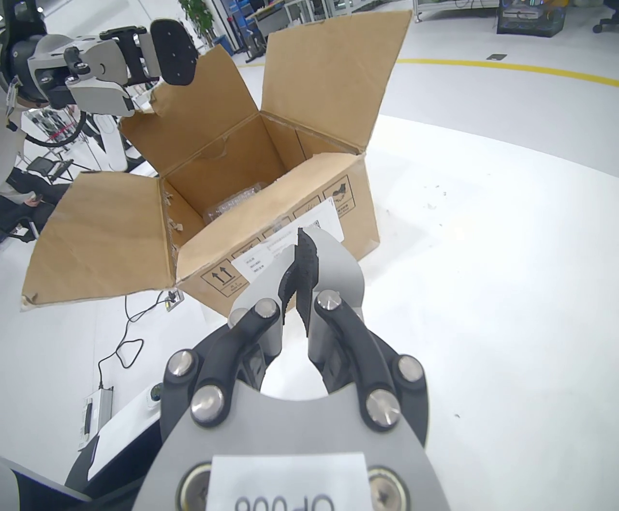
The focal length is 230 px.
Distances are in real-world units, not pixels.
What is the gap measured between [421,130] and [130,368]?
62.16 inches

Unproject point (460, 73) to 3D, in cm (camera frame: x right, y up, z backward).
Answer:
(120.8, 131.5, -158.5)

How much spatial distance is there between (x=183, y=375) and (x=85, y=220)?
293mm

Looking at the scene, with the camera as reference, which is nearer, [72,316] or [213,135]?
[213,135]

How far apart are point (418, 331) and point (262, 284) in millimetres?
245

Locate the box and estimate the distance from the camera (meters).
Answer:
[290, 145], 0.393 meters

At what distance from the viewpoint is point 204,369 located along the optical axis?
6.5 cm

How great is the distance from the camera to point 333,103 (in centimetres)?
27.2

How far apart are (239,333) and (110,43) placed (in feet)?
0.93

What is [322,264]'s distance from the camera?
99 millimetres

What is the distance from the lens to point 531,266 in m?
0.26

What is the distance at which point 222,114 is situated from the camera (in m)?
0.41

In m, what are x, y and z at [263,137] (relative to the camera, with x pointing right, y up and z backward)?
(-0.072, 0.222, -0.455)

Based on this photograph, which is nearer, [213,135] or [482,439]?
[482,439]

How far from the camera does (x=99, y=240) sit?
0.792ft

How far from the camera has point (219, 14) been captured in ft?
14.74

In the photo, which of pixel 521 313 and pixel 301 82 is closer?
pixel 521 313

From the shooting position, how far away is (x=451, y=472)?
19.0cm
